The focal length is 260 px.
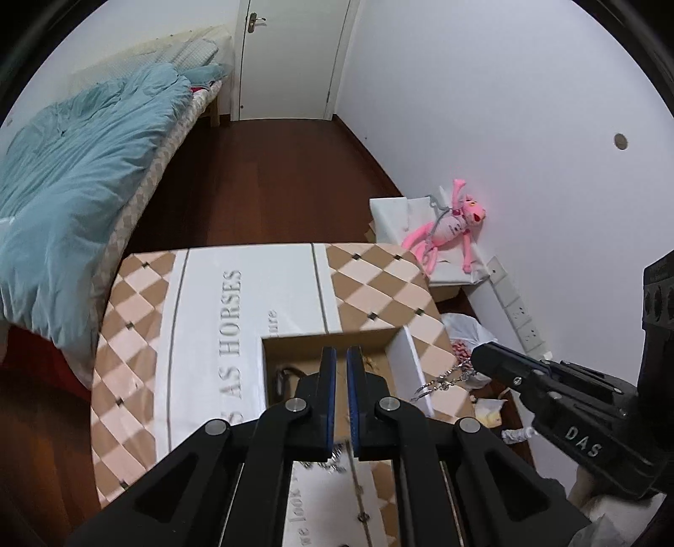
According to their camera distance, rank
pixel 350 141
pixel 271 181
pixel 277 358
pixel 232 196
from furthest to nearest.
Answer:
pixel 350 141, pixel 271 181, pixel 232 196, pixel 277 358

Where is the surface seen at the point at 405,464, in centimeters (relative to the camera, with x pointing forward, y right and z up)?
(5.5, 1.7, -4.7)

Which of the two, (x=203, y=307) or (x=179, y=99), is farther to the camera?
(x=179, y=99)

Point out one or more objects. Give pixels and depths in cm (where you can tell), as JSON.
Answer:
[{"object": "necklace", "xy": [442, 380]}, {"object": "open cardboard box", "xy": [408, 357], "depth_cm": 30.0}, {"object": "blue duvet", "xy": [75, 168]}, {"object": "thick silver chain", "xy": [333, 458]}, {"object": "table", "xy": [370, 286], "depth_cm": 43.0}]

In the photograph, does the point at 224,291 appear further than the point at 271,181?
No

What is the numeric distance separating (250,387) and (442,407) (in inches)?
10.55

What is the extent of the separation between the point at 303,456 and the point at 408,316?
363mm

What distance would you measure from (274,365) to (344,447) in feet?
0.456

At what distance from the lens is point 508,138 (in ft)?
2.022

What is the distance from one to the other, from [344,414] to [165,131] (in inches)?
36.10

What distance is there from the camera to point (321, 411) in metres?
0.080

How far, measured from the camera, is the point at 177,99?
0.684 metres

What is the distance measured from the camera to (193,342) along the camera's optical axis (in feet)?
1.027

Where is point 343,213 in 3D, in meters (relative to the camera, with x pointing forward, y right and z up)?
(1.265, 0.024, 0.366)

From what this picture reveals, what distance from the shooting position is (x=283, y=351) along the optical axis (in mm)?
304

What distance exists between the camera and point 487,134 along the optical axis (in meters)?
0.691

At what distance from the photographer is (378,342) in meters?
0.335

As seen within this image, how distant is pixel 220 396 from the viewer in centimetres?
28.1
